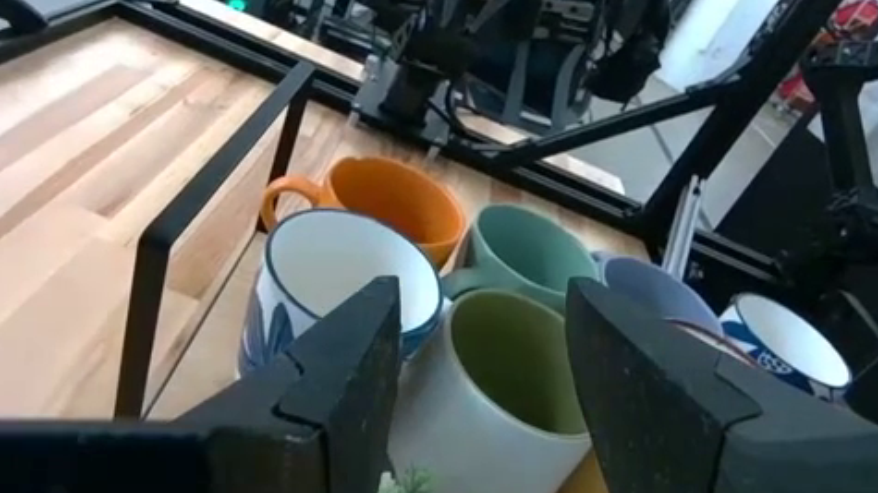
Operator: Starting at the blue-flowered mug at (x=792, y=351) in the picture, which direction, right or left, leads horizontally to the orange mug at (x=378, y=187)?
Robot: Left.
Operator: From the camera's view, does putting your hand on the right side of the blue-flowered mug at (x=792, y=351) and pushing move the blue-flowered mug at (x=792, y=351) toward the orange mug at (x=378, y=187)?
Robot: Yes.
